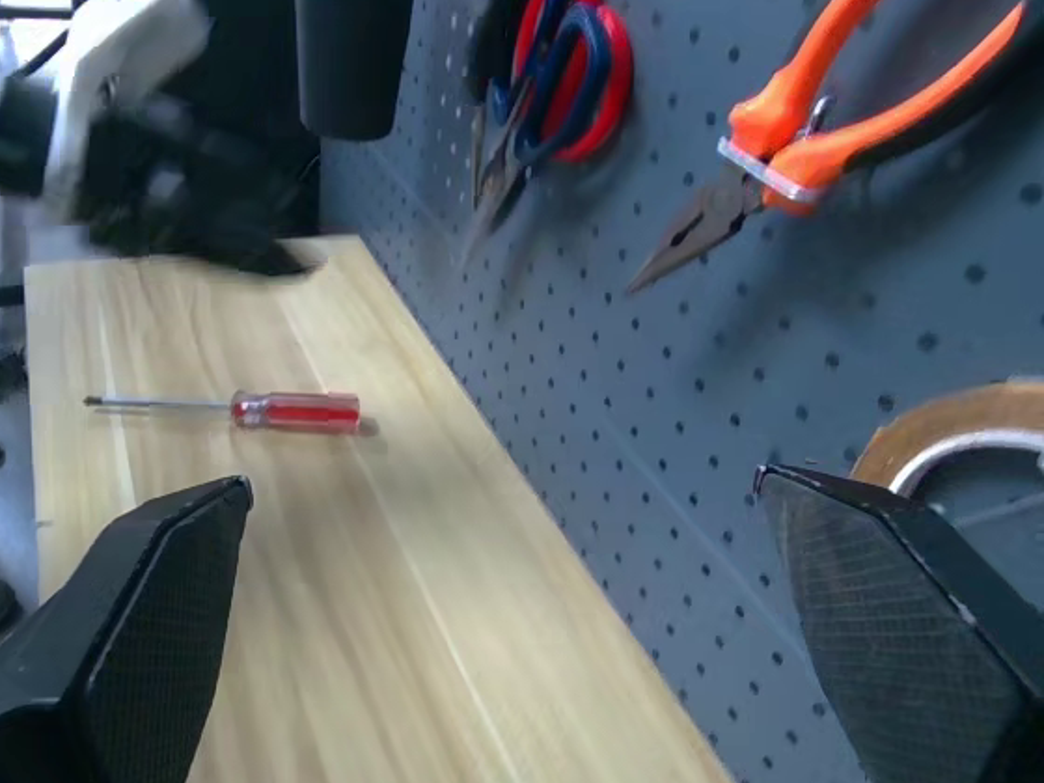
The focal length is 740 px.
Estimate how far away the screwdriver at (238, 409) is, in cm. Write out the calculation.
True size ≈ 17.7 cm
Endpoints: (84, 404), (358, 414)
Size in the image = √((358 − 84)² + (414 − 404)²) = 274 px
Depth = focal length × true size / size in the image = 740 × 17.7 / 274 = 47.8 cm
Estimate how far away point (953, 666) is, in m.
0.07
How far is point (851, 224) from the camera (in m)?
0.23
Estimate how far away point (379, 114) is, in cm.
45.1
